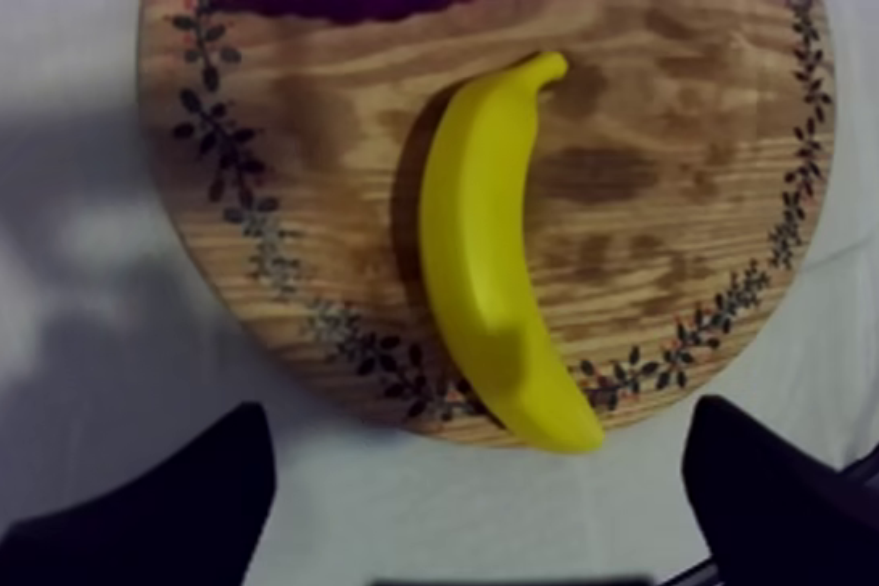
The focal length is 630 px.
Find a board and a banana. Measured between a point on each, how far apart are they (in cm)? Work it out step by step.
Board: pixel (659, 176), depth ~ 26.4 cm
Banana: pixel (488, 274), depth ~ 20.4 cm
Gap in the image plane ~ 9.1 cm
Depth gap = 26.4 - 20.4 = 6.0 cm
Distance = sqrt(gap in the image plane**2 + depth gap**2) = sqrt(9.1**2 + 6.0**2) = 10.9 cm
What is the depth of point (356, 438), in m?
0.244
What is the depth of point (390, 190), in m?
0.230
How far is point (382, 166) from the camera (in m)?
0.227
